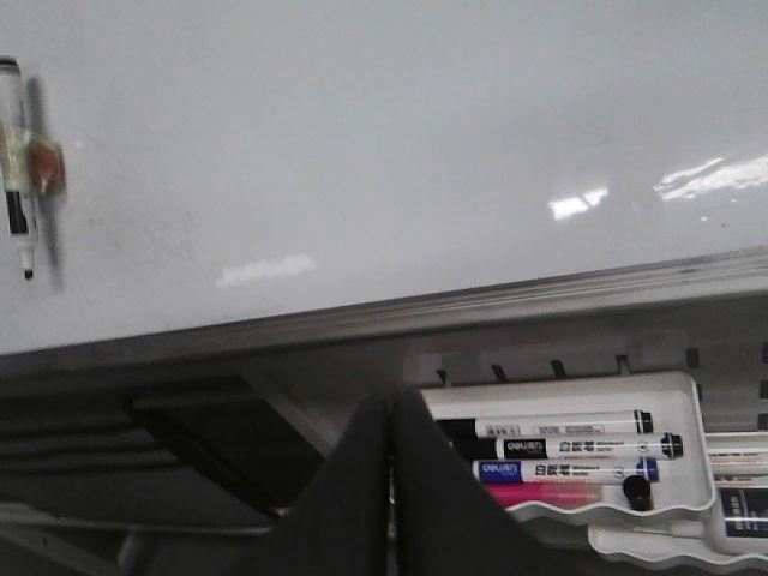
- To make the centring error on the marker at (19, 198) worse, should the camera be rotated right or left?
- Right.
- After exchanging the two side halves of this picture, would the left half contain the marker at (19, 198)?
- No.
